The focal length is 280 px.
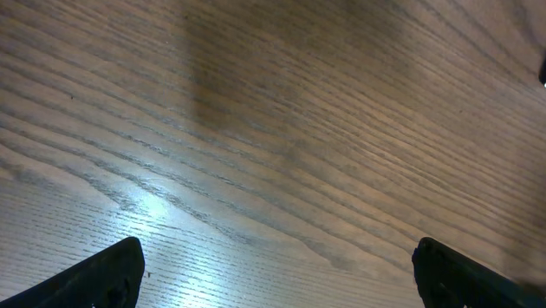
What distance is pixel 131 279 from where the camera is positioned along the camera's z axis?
0.295ft

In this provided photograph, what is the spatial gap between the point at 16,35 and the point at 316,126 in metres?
0.18

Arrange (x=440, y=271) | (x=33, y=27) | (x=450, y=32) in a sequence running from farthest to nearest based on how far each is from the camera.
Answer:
(x=450, y=32), (x=33, y=27), (x=440, y=271)

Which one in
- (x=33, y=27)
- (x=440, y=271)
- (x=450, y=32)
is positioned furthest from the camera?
(x=450, y=32)

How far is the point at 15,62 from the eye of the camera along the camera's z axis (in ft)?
0.52

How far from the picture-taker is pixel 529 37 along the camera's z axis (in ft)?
0.71

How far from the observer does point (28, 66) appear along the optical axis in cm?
16.1

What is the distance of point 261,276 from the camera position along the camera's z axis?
8.42 inches

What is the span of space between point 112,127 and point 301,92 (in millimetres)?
123

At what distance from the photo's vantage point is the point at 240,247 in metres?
0.21

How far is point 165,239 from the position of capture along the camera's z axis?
19.5 centimetres

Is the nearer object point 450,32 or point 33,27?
point 33,27

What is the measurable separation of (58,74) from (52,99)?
0.050ft

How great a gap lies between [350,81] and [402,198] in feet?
0.34

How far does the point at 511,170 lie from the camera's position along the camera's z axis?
0.782 ft

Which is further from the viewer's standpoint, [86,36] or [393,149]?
[393,149]

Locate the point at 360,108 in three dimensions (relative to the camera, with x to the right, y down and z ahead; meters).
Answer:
(0.063, -0.033, 0.202)

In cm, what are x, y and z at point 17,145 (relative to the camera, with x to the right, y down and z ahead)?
(-15.2, -0.5, 16.7)

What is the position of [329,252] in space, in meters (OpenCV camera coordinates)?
(0.045, 0.078, 0.221)

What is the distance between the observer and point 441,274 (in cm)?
7.6

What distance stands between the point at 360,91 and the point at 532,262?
24.8cm

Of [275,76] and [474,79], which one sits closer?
[275,76]

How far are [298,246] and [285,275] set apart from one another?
0.083 feet
